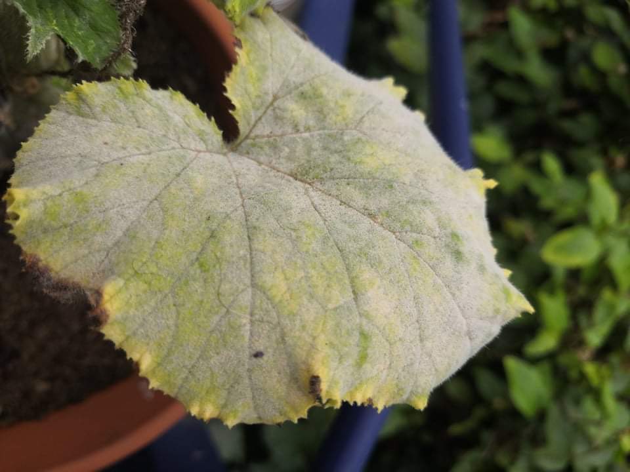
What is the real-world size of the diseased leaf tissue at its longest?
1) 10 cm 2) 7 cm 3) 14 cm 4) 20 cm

3)

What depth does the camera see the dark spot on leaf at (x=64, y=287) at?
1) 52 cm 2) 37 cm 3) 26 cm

3)

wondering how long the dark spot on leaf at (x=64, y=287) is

3 cm

